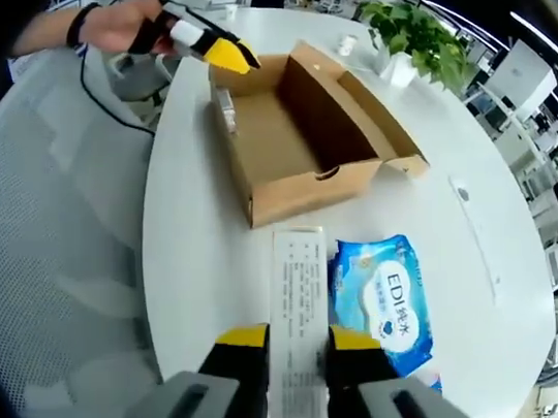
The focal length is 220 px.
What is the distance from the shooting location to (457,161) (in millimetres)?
413

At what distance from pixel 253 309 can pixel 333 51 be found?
819 mm

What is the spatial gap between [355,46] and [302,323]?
103.1cm

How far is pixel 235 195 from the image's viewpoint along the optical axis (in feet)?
0.931

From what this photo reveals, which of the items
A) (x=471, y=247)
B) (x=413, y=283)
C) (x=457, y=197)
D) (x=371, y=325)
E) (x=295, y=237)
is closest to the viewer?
(x=295, y=237)

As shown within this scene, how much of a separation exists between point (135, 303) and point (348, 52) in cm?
88.1

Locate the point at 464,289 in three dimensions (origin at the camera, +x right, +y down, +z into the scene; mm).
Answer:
(310, 132, 249)

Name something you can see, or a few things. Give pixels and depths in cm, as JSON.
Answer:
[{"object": "blue soft pack", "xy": [388, 303], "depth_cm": 19.6}, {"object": "thin white strip", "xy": [299, 310], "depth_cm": 9.0}, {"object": "shoe box", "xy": [306, 134], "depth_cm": 35.1}, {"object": "table", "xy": [192, 268], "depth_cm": 23.1}]

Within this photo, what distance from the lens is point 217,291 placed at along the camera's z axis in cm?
22.2

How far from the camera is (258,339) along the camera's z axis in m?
0.084

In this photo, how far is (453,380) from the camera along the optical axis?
17.1cm

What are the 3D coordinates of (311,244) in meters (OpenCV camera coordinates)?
(0.016, 0.017, 0.106)

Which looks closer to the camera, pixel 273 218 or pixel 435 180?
pixel 273 218

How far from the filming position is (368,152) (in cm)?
24.2

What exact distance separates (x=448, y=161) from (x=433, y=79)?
31.6 cm

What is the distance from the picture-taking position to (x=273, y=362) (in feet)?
0.257

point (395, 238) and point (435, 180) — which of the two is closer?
point (395, 238)

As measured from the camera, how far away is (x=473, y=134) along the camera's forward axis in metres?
0.541
